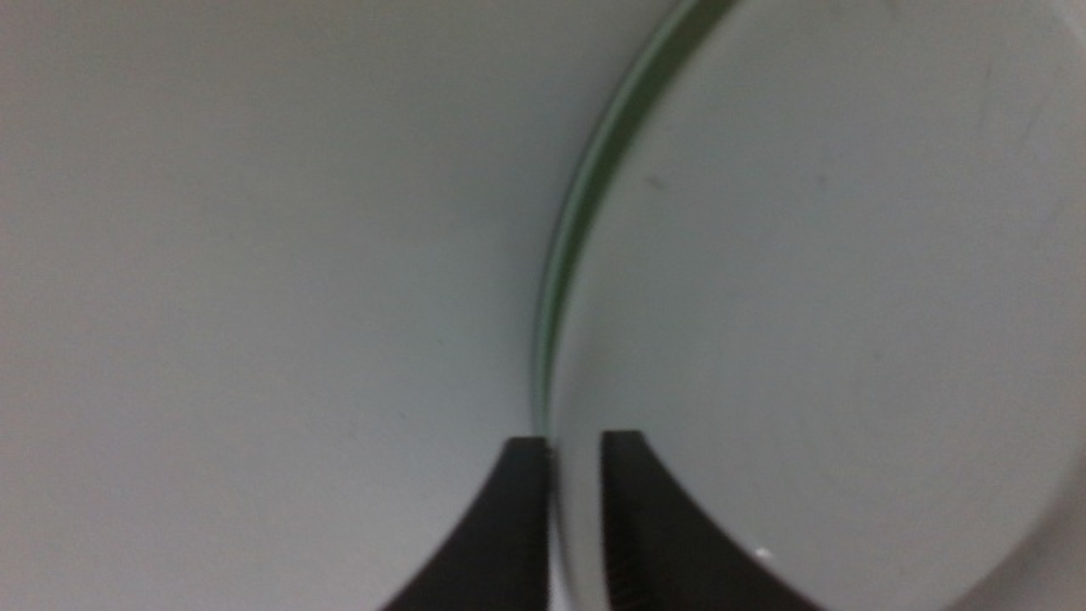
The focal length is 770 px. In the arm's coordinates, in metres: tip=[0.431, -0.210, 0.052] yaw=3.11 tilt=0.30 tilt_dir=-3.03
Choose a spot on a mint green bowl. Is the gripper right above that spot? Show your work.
Mint green bowl: at (586, 187)
Spot straight below the gripper: (505, 384)
Error right in the image: about 0.018 m
Error up in the image: about 0.040 m
Image right, in the arm's axes = (cos(yaw), sin(yaw)) = (cos(3.11), sin(3.11)) = (-1.000, 0.032)
Image up, in the arm's axes = (-sin(yaw), cos(yaw)) = (-0.032, -1.000)
Move = error right * image right + error up * image up = 0.018 * (-1.000, 0.032) + 0.040 * (-0.032, -1.000) = (-0.019, -0.039) m
New position = tip + move = (0.431, -0.210) + (-0.019, -0.039) = (0.412, -0.249) m
Length of the move = sqrt((-0.019)^2 + (-0.039)^2) = 0.043 m
Lined up (within 0.02 m)? 0.043 >= 0.02, so no
